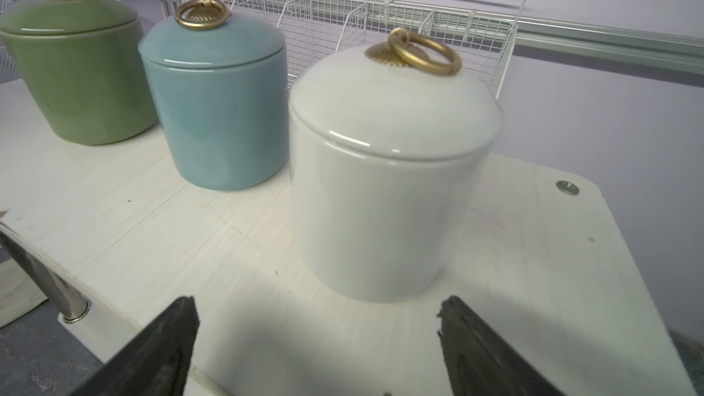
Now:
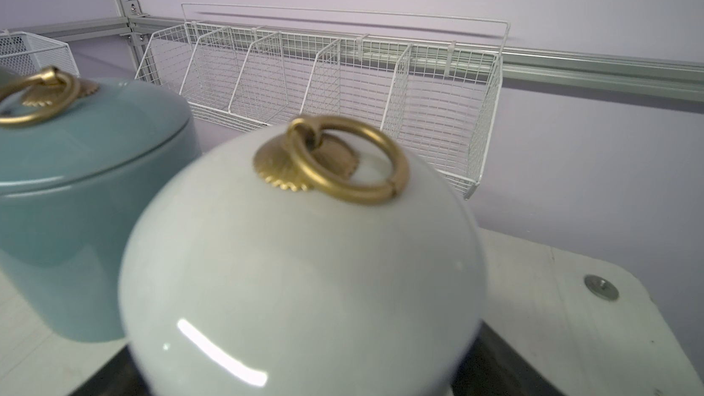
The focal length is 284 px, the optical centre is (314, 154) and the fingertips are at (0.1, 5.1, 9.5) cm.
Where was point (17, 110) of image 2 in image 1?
[193, 20]
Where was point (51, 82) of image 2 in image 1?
[207, 6]
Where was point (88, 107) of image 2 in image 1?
[232, 24]
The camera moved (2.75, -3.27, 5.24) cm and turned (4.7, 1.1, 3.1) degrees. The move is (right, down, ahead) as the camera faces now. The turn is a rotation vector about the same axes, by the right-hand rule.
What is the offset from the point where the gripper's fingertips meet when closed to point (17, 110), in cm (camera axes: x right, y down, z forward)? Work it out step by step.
In image 1: (193, 20)
Lens distortion: small
With the camera's turn undone = (193, 20) rotated by (-4.7, -1.1, -3.1) degrees = (184, 53)
Shift in x = 184 - 17 = 167 px
Pixels from centre = 184 - 314 = -130 px
Depth = (focal length * move right - pixels from centre * move ahead) / shift = (284 * 2.75 - (-130) * 5.24) / 167 = (781 - (-681.2)) / 167 = 1462.2 / 167 = 8.8 cm
Right of the camera = (x - centre x) * depth / focal length = (17 - 314) * 8.8 / 284 = -9.2 cm
Down from the camera = (y - centre y) * depth / focal length = (110 - 154) * 8.8 / 284 = -1.4 cm
From the fingertips = (right, down, depth) - fingertips = (-9.2, -1.4, 8.8) - (0.1, 5.1, 9.5) = (-9.3, -6.5, -0.7) cm
Is that point where the fingertips would close? no
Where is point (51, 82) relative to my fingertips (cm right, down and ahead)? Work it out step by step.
In image 1: (207, 6)
Lens distortion: small
With the camera's turn undone = (207, 6) rotated by (-4.7, -1.1, -3.1) degrees = (198, 39)
Shift in x = 198 - 51 = 147 px
Pixels from centre = 198 - 314 = -116 px
Depth = (focal length * move right - pixels from centre * move ahead) / shift = (284 * 2.75 - (-116) * 5.24) / 147 = (781 - (-607.84)) / 147 = 1388.84 / 147 = 9.4 cm
Right of the camera ~ -8.7 cm
Down from the camera ~ -2.2 cm
From the fingertips = (right, down, depth) - fingertips = (-8.7, -2.2, 9.4) - (0.1, 5.1, 9.5) = (-8.8, -7.3, -0.1) cm
Is that point where the fingertips would close? no
